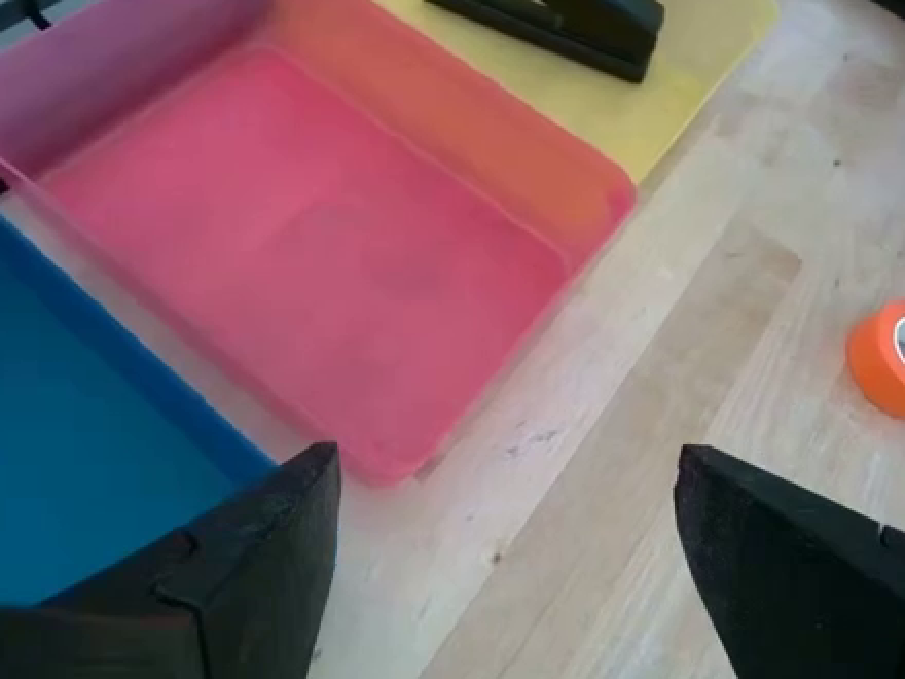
The black stapler at pixel column 593, row 21 — depth?
(A) 82.1 centimetres
(B) 41.8 centimetres
(C) 161.3 centimetres

(B) 41.8 centimetres

Point the gripper at the black stapler at pixel column 593, row 21: going by the camera picture, up or down?
(A) down
(B) up

(B) up

Is the black stapler at pixel column 593, row 21 right of the gripper or left of it?
(A) right
(B) left

(A) right

